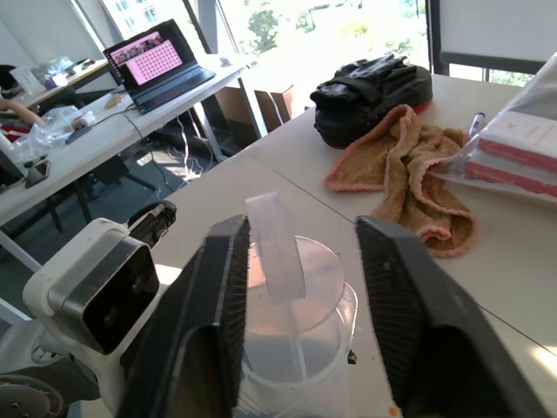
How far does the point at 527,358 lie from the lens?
0.940 feet

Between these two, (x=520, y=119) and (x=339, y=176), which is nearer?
(x=520, y=119)

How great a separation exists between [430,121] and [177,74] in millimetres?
1238

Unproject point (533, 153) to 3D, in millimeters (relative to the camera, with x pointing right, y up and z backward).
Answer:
(281, 59, -368)

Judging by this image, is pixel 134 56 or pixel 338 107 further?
pixel 134 56

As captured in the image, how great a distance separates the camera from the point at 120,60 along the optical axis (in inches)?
55.09

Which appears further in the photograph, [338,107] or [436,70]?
[436,70]

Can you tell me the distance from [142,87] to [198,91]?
0.999ft

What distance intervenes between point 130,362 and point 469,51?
1052mm

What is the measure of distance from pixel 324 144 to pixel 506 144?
0.313m

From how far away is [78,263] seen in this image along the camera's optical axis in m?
0.136

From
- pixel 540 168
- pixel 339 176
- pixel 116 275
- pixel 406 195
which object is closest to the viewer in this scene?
pixel 116 275

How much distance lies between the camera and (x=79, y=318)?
124 millimetres

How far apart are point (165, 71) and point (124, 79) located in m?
0.176

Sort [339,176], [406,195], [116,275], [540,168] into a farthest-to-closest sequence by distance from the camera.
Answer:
1. [339,176]
2. [406,195]
3. [540,168]
4. [116,275]

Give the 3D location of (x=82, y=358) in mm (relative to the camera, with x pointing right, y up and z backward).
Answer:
(-86, -68, -153)

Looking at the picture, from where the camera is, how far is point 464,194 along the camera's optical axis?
443 millimetres

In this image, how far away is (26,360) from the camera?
0.210 metres

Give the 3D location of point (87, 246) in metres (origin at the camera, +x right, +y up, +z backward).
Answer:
(-0.078, -0.016, -0.142)

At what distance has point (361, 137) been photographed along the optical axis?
0.575 metres

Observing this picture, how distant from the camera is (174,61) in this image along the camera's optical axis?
4.884 ft

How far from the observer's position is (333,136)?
23.46 inches

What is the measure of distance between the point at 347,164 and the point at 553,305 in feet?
1.069
